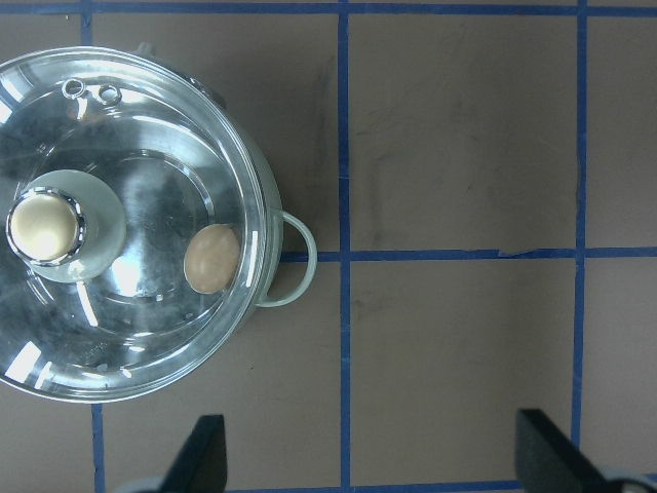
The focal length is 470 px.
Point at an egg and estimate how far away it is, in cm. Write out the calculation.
Position in the image: (213, 251)
Endpoints: (211, 225), (211, 293)
Apparent size = 293 - 225 = 68 px
Actual size ~ 5.4 cm
Distance from the camera = focal length * actual size / apparent size = 470 * 5.4 / 68 = 37.3 cm
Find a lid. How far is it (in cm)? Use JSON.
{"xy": [121, 161], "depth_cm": 36.9}
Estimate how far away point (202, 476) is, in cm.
11.9
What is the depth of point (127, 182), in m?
0.372
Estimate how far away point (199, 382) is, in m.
0.465
